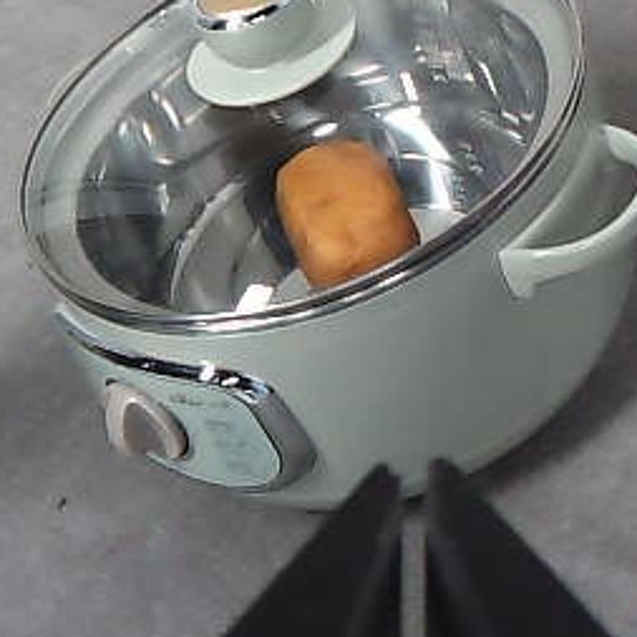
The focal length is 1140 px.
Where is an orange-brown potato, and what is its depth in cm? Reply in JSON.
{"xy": [341, 205], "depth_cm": 47.4}
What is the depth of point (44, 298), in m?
0.64
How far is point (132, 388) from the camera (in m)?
0.42
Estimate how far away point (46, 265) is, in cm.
44.4
